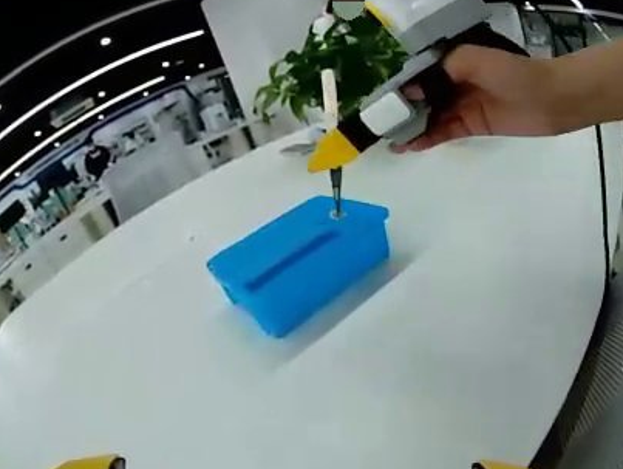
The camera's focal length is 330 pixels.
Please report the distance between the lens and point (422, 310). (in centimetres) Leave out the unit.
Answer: 26.4
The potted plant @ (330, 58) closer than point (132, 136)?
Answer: yes
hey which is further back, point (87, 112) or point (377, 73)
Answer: point (87, 112)
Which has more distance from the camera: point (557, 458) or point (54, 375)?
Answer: point (54, 375)
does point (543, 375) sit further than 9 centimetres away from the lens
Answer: yes
